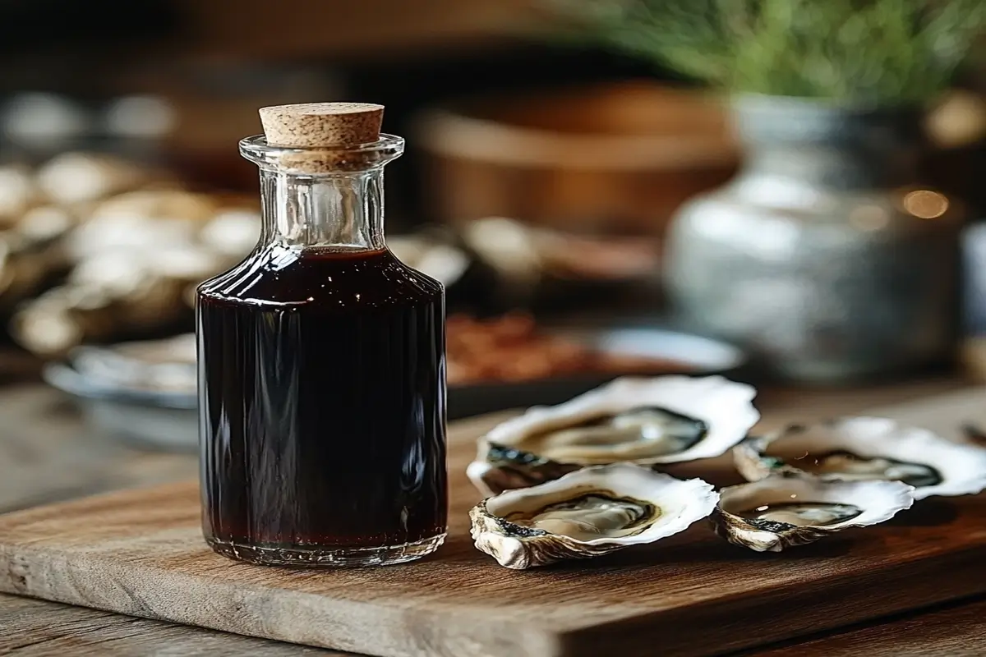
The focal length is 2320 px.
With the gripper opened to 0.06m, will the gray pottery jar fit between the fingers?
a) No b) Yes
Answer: a
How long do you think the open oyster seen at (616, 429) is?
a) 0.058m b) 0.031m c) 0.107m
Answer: c
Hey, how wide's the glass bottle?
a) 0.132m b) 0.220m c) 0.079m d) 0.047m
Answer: c
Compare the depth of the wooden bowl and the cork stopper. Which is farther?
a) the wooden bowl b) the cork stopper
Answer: a
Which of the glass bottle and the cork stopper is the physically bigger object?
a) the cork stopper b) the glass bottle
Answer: b
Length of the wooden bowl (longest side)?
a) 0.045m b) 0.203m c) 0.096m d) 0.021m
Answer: b
